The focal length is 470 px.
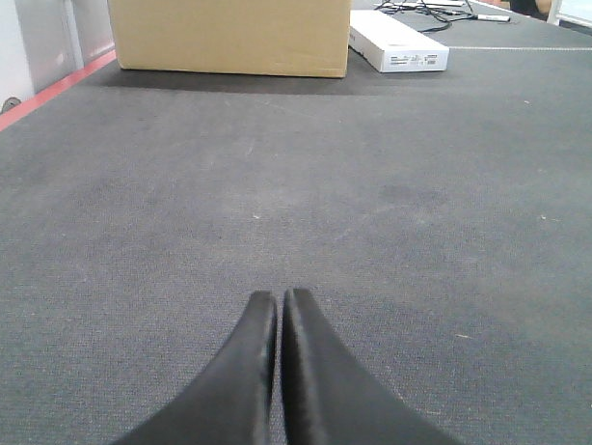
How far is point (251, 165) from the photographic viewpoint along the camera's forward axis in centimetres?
57.5

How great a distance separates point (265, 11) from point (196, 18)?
0.13 metres

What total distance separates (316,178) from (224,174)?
0.11 metres

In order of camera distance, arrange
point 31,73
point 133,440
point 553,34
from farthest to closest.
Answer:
point 553,34 → point 31,73 → point 133,440

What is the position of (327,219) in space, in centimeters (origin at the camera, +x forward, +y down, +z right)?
(46.6, -0.3, 3.1)

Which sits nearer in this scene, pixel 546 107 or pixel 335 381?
pixel 335 381

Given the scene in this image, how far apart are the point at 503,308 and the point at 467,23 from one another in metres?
1.51

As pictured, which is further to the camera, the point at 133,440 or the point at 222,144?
the point at 222,144

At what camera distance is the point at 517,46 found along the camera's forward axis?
4.188ft

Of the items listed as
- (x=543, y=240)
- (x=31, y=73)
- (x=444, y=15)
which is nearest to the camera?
(x=543, y=240)

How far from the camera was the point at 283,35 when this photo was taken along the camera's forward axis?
0.90m

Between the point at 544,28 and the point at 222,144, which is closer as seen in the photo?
the point at 222,144

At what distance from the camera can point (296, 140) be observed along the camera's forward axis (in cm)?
65.2

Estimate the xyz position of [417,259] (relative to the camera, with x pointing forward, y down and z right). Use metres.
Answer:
(0.413, 0.031, 0.104)

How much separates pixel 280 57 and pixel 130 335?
72.5 cm

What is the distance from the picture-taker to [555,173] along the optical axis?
0.57 metres

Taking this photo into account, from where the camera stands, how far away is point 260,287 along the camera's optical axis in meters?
0.37

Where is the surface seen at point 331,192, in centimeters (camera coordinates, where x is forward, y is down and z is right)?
(51.7, -3.3, 3.8)

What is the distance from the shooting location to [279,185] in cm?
52.8

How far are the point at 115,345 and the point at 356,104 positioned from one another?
0.60 meters

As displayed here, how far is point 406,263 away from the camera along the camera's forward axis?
0.41m

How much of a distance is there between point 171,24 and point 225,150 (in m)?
0.43

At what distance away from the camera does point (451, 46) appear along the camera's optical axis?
126.4cm
